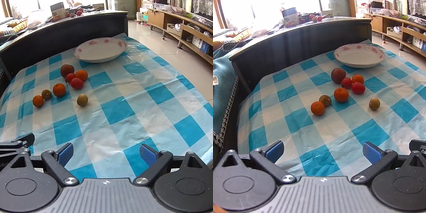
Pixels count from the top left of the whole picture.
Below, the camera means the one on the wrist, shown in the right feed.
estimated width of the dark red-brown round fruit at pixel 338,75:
1.4 inches
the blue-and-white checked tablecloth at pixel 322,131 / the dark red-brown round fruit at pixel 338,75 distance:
6.2 inches
